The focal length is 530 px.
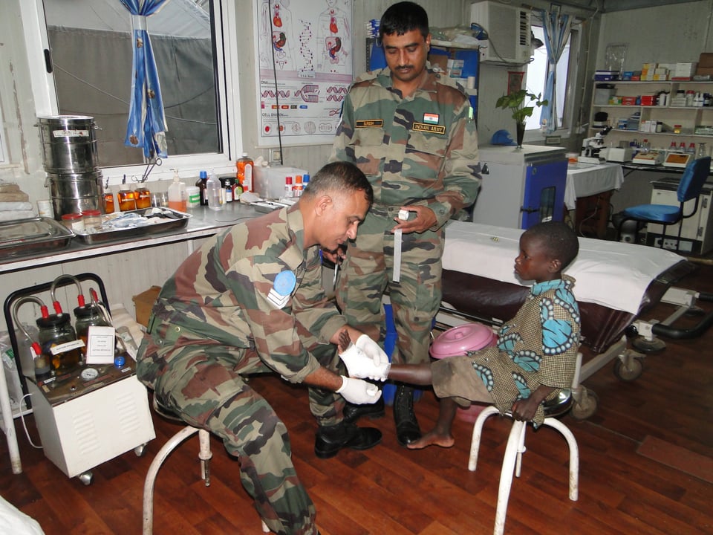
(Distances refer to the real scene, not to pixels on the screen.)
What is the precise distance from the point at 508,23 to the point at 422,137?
320 cm

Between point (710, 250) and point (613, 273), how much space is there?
12.2 ft

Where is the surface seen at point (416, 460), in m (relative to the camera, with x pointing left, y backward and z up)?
(-0.24, -2.15, -0.77)

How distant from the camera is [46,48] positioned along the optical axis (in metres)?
2.47

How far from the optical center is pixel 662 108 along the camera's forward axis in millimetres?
5816

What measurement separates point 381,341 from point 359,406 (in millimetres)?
301

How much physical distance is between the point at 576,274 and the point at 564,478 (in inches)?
33.9

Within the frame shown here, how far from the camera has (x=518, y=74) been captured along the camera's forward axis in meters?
5.21

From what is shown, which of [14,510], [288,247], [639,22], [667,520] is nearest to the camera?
[14,510]

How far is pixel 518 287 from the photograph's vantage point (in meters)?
2.54

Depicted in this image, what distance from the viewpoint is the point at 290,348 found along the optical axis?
1455mm

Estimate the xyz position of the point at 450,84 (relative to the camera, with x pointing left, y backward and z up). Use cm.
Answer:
(-40, -225, 77)

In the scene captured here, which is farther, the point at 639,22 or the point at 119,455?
the point at 639,22

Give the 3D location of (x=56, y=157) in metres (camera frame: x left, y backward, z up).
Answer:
(1.34, -2.38, 0.49)

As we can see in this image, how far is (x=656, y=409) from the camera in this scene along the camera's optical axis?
253cm

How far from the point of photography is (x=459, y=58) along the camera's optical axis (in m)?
3.88

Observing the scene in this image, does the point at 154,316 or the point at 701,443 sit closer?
the point at 154,316

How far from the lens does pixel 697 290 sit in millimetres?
4090

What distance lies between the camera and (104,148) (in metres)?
3.12

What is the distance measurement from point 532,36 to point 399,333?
4.10 m

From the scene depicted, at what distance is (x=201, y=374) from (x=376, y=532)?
82 centimetres

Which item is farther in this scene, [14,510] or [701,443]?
[701,443]

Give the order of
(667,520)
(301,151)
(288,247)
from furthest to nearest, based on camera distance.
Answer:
(301,151), (667,520), (288,247)
